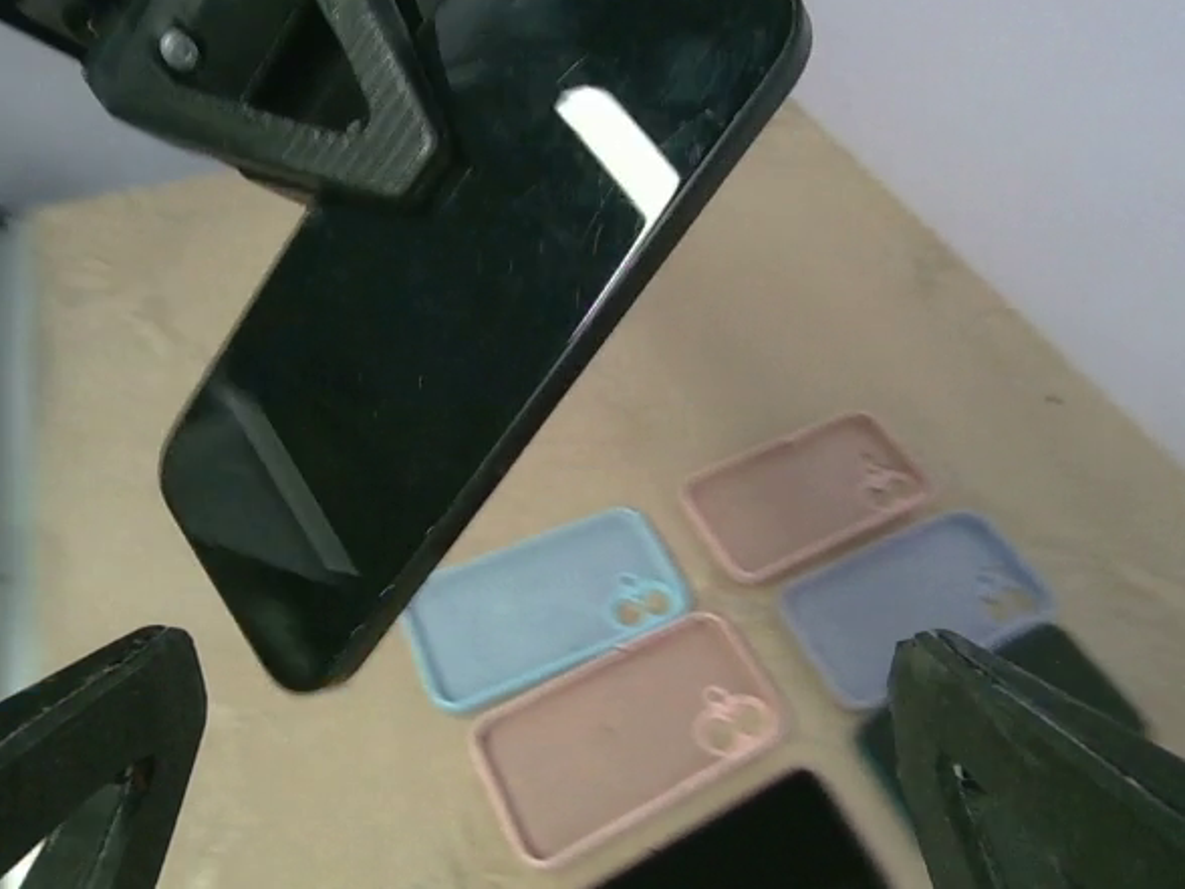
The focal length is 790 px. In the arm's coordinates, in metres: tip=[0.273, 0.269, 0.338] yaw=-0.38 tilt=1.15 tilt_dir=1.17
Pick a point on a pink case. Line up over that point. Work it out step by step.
Pink case: at (605, 746)
Where the gripper would land: below the image
Gap right in the image ≈ 0.044 m
Gap up in the image ≈ 0.083 m
Image right, in the arm's axes = (cos(yaw), sin(yaw)) = (cos(-0.38), sin(-0.38)) = (0.929, -0.371)
Image up, in the arm's axes = (-sin(yaw), cos(yaw)) = (0.371, 0.929)
Move = gap right · image right + gap up · image up = 0.044 · (0.929, -0.371) + 0.083 · (0.371, 0.929) = (0.072, 0.061) m
New position = tip + move = (0.273, 0.269) + (0.072, 0.061) = (0.345, 0.330) m
Length of the move = √(0.072² + 0.061²) = 0.094 m
Lined up before the move (within 0.02 m)? 0.094 ≥ 0.02, so no
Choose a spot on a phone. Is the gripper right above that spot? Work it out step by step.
Phone: at (613, 61)
Where the gripper would land: below the image
Gap right in the image ≈ 0.008 m
Gap up in the image ≈ 0.087 m
Image right, in the arm's axes = (cos(yaw), sin(yaw)) = (cos(-0.38), sin(-0.38)) = (0.929, -0.371)
Image up, in the arm's axes = (-sin(yaw), cos(yaw)) = (0.371, 0.929)
Move = gap right · image right + gap up · image up = 0.008 · (0.929, -0.371) + 0.087 · (0.371, 0.929) = (0.040, 0.078) m
New position = tip + move = (0.273, 0.269) + (0.040, 0.078) = (0.313, 0.347) m
Length of the move = √(0.040² + 0.078²) = 0.088 m
Lined up (within 0.02 m)? 0.088 ≥ 0.02, so no
